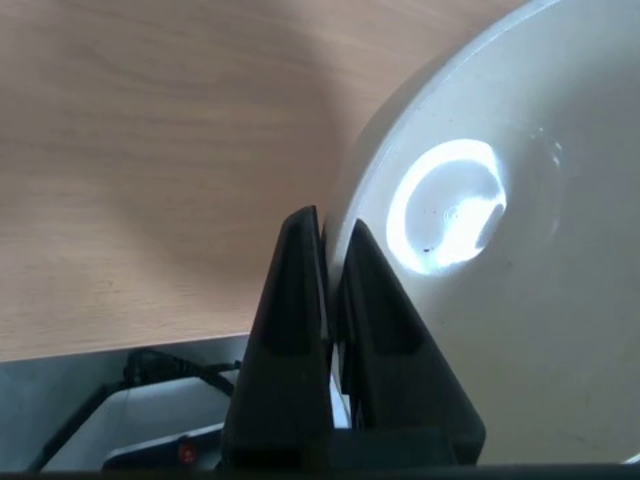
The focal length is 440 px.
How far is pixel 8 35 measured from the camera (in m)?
0.116

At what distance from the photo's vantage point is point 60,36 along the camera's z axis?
4.85 inches

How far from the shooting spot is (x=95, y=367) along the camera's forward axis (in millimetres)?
800

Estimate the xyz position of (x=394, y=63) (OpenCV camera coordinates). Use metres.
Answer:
(0.034, -0.081, 0.202)

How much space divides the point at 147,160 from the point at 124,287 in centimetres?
4.1

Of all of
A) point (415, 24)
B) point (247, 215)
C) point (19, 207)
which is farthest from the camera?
point (415, 24)

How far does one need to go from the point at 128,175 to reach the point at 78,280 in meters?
0.035

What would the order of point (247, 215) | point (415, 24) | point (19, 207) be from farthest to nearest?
point (415, 24) > point (247, 215) > point (19, 207)

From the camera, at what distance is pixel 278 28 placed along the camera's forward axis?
0.549 feet

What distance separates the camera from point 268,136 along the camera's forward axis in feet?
0.528

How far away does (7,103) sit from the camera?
4.48 inches

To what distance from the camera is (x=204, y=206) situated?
0.145m

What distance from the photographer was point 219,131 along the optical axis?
150 mm

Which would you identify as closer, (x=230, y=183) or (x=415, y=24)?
(x=230, y=183)

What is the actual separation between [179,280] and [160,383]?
629 mm

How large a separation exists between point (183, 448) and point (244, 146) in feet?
2.190

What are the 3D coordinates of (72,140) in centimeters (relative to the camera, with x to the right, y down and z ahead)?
(-7.3, -2.9, 12.2)

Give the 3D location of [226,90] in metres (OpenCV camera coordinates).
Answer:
(-0.034, -0.053, 0.152)

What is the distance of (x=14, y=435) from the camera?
716mm

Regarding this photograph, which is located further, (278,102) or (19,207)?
(278,102)

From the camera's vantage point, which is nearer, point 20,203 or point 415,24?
point 20,203

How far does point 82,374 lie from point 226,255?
802 millimetres
